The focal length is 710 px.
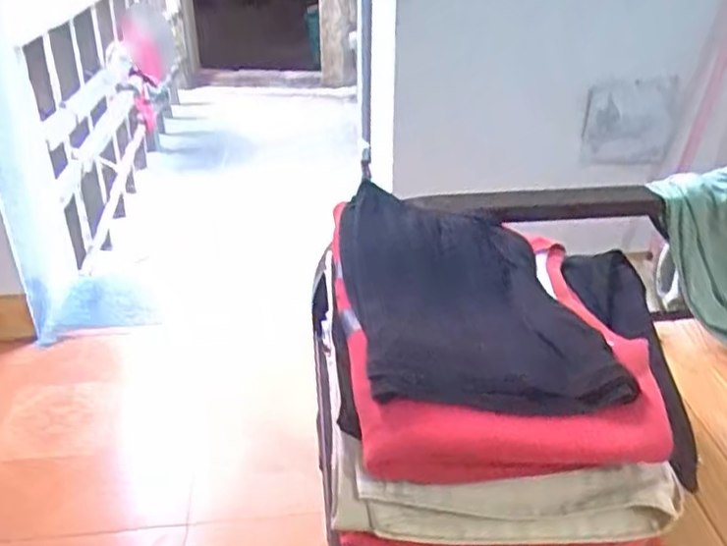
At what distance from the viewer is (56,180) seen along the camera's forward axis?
6.097ft

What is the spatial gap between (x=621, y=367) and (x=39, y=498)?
0.93 m

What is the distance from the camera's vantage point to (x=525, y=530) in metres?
0.47

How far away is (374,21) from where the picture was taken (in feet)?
6.92

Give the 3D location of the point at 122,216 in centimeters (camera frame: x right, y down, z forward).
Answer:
(-81.5, -19.1, 241.6)

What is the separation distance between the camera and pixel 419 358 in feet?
1.57

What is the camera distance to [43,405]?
1.26 m

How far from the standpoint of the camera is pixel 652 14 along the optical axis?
1278mm

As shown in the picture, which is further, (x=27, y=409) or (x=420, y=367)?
(x=27, y=409)

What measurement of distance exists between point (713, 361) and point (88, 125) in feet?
5.30

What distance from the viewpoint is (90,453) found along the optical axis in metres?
1.13

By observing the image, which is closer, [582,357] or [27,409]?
[582,357]

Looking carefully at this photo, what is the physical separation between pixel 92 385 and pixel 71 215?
0.81 meters

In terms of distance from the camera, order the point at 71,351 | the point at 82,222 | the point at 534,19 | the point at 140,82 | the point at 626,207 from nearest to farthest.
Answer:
the point at 626,207 < the point at 534,19 < the point at 71,351 < the point at 82,222 < the point at 140,82

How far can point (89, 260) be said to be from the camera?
6.840 feet

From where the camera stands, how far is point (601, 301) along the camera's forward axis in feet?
1.95

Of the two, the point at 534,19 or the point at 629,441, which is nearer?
the point at 629,441

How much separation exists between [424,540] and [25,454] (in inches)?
36.11

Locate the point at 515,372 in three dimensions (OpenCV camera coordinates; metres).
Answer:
(0.101, 0.066, 0.474)

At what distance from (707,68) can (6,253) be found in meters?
1.51

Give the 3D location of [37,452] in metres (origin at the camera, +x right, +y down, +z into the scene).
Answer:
(-0.531, 0.292, 1.165)

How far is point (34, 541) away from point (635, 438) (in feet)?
2.90

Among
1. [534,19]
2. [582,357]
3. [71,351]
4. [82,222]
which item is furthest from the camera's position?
[82,222]
